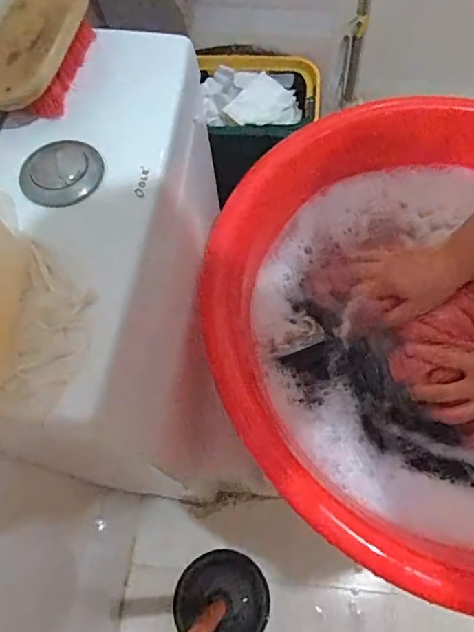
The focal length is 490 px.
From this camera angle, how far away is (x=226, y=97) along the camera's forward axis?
0.71 meters

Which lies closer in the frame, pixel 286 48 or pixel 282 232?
pixel 282 232

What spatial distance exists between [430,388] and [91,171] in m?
0.38

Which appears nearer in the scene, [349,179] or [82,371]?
[82,371]

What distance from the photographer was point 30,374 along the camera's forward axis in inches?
11.64

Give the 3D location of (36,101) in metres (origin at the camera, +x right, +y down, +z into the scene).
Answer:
(-0.144, -0.155, 0.357)

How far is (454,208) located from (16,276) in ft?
1.67

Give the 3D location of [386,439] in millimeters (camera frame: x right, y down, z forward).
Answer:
(151, 123, 488)

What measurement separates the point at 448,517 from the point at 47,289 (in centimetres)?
40.6

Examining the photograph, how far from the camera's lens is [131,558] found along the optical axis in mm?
902

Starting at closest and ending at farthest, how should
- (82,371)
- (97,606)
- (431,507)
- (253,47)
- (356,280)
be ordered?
(82,371), (431,507), (356,280), (253,47), (97,606)

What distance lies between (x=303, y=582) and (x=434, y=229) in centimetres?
66.6

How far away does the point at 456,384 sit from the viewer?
48.9 cm

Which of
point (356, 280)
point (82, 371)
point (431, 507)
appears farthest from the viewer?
point (356, 280)

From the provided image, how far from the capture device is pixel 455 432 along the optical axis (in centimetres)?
48.8

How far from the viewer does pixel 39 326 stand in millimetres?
303

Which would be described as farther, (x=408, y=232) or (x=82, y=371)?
(x=408, y=232)

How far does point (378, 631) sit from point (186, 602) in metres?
0.33

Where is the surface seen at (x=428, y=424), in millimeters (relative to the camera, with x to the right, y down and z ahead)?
(195, 110, 493)

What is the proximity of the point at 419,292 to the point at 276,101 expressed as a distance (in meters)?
0.38

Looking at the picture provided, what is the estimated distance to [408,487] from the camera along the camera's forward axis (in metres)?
0.47

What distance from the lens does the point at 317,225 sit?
58.7 centimetres

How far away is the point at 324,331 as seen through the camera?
540 millimetres
